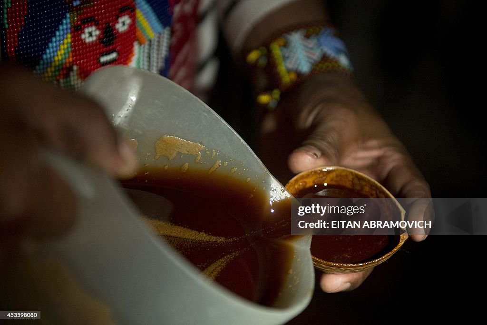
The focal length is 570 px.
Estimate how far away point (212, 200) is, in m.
0.299
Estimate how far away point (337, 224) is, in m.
0.330
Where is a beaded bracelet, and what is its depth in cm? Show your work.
Location: (296, 61)
Edge pixels: (254, 80), (340, 39)
Span in the image = sqrt((340 - 254)**2 + (80 - 39)**2) = 95 px
Actual span ~ 7.0 cm
Distance = focal length * actual span / span in the image = 570 * 7.0 / 95 = 42.0 cm
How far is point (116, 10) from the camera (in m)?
0.314
